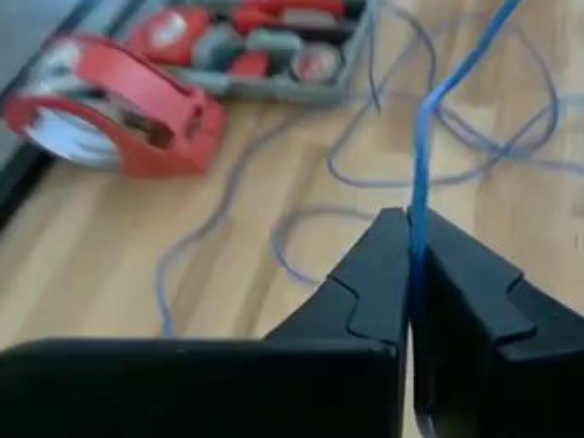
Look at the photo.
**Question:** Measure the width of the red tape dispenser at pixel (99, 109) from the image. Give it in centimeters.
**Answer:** 12.8 centimeters.

